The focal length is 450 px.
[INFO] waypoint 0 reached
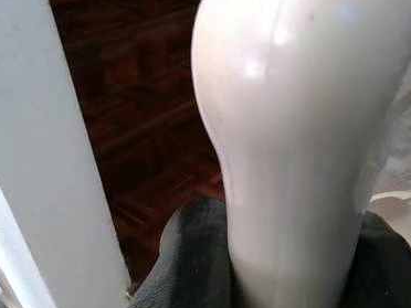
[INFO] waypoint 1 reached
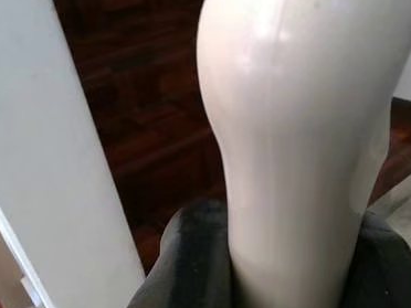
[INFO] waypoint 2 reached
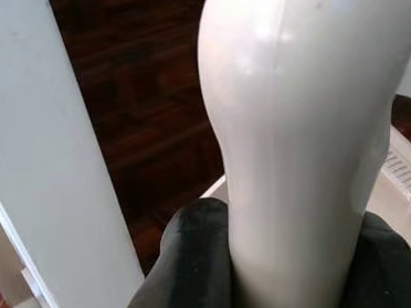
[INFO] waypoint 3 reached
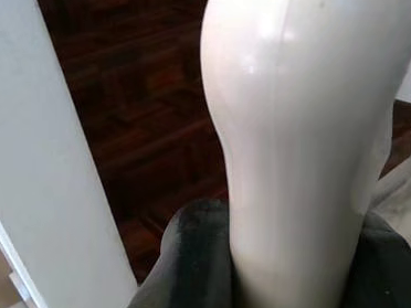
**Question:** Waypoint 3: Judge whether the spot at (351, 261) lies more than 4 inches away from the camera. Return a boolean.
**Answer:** false

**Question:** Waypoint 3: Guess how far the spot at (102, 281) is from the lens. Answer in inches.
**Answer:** That's 30 inches.

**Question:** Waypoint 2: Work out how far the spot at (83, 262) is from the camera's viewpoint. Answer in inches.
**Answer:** It's 28 inches away.

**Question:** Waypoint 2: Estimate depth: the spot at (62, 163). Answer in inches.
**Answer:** It's about 25 inches away.

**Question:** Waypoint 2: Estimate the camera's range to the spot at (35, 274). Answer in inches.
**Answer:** 28 inches, roughly.

